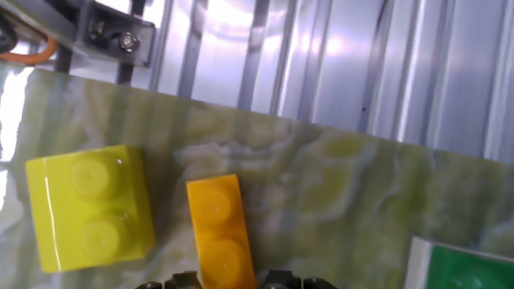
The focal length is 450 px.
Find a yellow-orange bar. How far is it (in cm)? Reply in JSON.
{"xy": [213, 192], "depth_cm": 25.3}
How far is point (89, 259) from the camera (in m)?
0.24
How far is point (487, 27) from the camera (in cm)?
29.6
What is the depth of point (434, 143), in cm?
29.3
